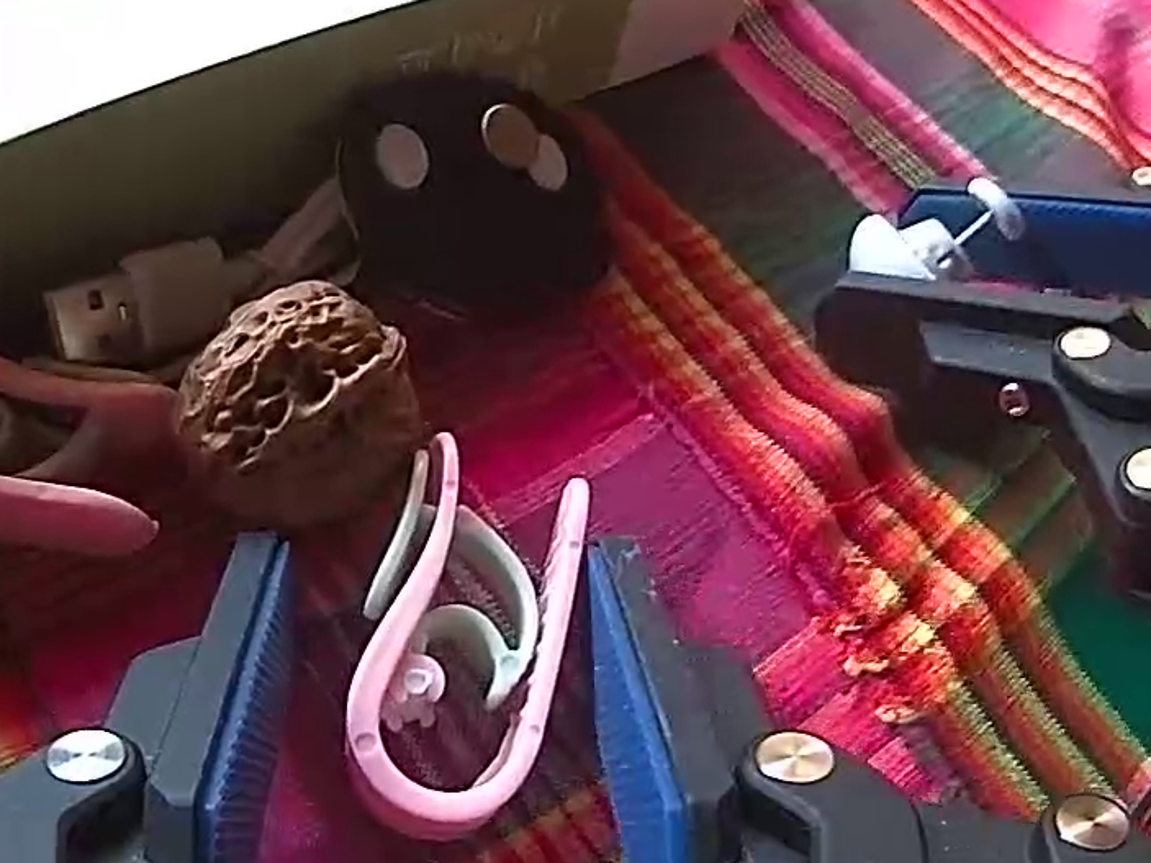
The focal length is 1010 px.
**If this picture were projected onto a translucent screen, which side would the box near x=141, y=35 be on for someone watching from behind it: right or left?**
right

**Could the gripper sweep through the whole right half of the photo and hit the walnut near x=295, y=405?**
no

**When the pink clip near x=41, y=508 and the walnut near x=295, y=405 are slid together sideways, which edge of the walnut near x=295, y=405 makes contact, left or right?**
left

